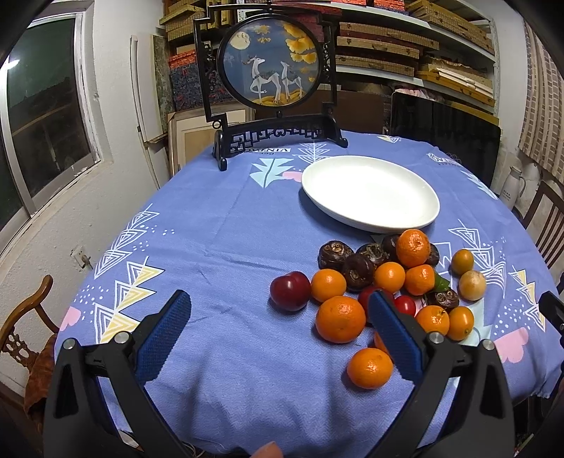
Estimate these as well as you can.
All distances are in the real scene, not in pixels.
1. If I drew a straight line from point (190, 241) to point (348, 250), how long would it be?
22.0 centimetres
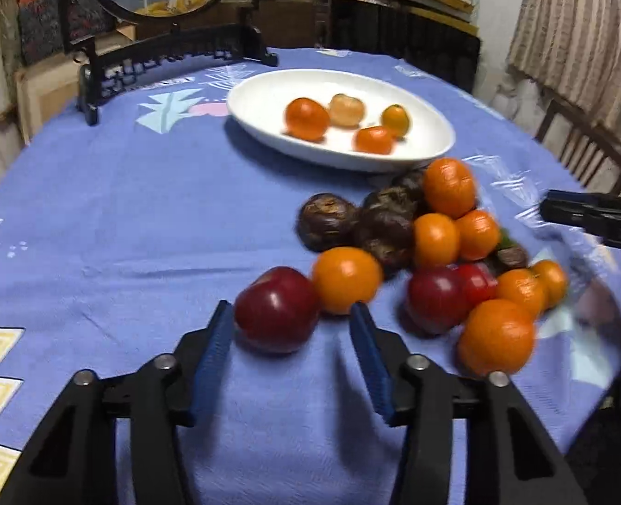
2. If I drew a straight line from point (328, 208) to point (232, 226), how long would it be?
6.7 centimetres
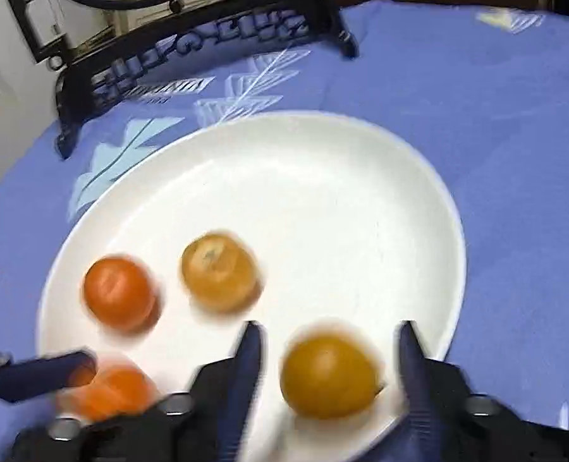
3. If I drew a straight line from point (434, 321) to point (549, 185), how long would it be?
14.9 centimetres
